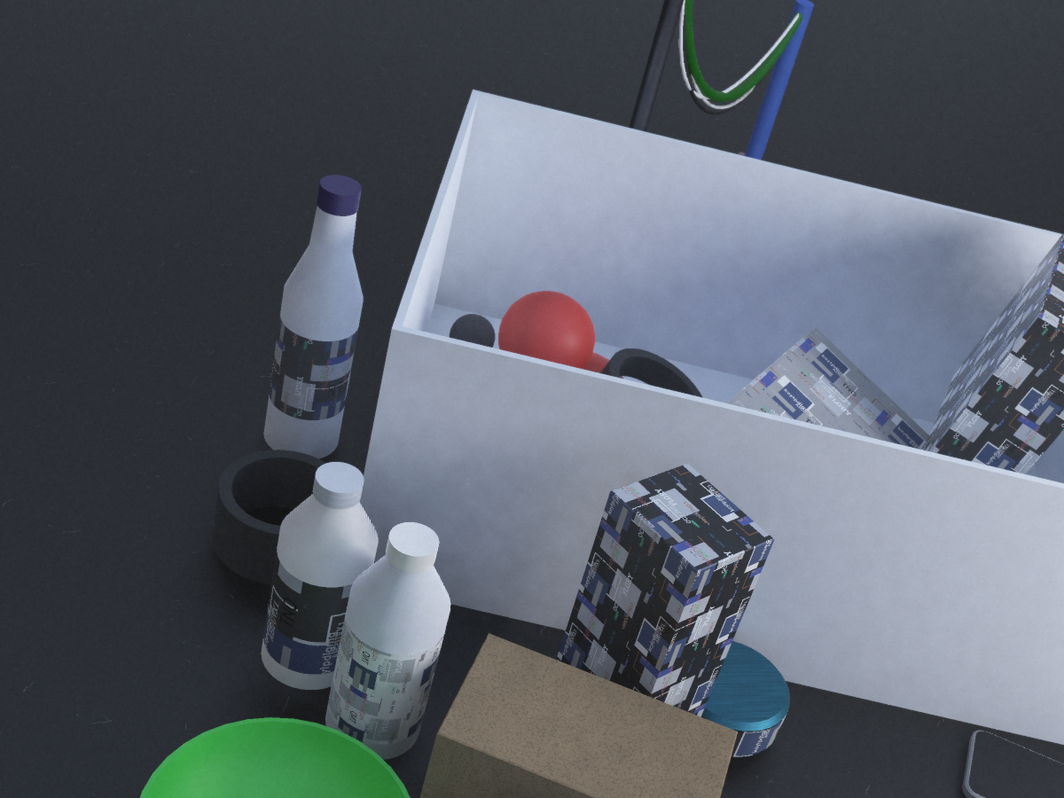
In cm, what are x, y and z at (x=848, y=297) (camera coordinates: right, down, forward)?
(29.0, -9.3, 132.1)

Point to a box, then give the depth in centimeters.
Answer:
[665,588], 86.0 centimeters

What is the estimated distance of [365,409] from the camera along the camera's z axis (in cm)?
121.5

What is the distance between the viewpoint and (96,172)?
4.704 ft

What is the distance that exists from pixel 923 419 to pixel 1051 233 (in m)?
0.219

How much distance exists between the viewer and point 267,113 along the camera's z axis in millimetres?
1619

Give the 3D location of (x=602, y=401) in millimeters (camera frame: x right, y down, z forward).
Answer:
(46, 1, 935)

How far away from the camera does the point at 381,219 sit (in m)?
1.482

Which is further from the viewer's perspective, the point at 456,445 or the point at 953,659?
the point at 953,659

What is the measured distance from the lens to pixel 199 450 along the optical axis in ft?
3.691

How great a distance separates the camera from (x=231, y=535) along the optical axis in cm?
101.2

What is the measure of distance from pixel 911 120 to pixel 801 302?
0.824 meters

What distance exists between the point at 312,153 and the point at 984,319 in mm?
723

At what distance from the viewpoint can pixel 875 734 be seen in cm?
103.4

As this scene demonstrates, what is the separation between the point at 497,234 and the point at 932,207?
1.268ft

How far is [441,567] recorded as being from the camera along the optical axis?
3.374ft

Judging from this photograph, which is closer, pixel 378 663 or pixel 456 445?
pixel 378 663

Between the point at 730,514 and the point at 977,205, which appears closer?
the point at 730,514
